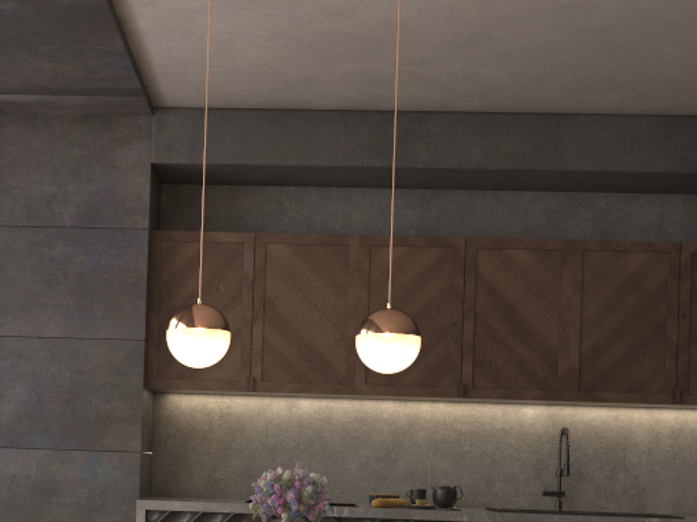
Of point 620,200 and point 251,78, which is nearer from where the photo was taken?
point 251,78

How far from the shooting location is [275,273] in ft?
21.8

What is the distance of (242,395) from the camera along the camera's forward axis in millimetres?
6866

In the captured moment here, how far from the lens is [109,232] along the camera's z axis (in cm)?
649

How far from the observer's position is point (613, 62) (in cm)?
591

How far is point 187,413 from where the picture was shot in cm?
684

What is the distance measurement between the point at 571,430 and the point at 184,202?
2.55 metres

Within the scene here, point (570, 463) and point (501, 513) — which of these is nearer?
point (501, 513)

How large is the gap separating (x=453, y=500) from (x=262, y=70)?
2.48 meters

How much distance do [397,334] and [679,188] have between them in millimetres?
3156

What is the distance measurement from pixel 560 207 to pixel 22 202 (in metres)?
2.99

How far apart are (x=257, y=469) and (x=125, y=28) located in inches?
103

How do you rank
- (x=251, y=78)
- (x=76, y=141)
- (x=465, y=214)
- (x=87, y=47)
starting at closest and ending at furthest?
(x=87, y=47) < (x=251, y=78) < (x=76, y=141) < (x=465, y=214)

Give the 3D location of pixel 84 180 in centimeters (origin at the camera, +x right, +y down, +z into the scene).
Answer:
(-141, -44, 654)

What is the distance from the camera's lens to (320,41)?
5639 millimetres

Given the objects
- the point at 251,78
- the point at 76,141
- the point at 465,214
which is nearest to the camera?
the point at 251,78

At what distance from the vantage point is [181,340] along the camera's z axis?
4.38 meters

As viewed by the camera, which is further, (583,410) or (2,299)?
(583,410)

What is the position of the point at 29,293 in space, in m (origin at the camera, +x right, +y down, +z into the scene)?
(-1.71, 0.16, 6.42)

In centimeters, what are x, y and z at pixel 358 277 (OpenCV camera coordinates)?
(5, 9, 665)

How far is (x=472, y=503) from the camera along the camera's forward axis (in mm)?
6818

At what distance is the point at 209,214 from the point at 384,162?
43.0 inches

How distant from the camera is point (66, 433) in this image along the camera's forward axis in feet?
20.7
